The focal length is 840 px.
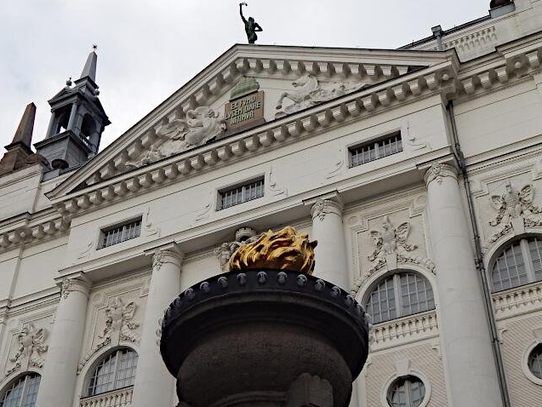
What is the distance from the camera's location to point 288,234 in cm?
1236

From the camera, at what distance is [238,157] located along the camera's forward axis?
1095 inches

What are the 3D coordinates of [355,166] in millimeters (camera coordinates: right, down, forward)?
(2543, -1111, 25393)

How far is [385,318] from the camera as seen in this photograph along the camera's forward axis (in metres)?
22.2

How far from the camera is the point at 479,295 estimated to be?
2071 cm

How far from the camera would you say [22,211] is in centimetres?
3267

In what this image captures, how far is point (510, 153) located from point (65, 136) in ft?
77.2

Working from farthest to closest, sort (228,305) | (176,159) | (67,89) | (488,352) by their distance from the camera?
1. (67,89)
2. (176,159)
3. (488,352)
4. (228,305)

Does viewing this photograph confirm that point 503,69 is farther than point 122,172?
No

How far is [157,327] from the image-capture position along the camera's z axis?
24.9 meters

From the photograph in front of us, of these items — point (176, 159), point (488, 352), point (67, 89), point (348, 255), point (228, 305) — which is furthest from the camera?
point (67, 89)

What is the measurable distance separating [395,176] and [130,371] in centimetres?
991

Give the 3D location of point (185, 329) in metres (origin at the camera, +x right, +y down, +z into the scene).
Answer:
(-1.12, 1.65, 11.05)

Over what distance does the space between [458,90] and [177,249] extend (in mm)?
9998

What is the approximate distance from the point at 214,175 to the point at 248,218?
282cm

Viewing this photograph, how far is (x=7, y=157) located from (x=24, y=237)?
291 inches

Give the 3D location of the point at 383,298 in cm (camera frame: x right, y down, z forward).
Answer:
(306, 259, 2283)

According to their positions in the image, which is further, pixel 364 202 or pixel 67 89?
pixel 67 89

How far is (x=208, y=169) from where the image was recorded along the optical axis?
2827 centimetres

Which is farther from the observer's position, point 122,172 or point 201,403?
point 122,172

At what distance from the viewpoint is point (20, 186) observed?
3424 centimetres

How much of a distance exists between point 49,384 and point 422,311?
11611 millimetres

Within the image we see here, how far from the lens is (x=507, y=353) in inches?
788
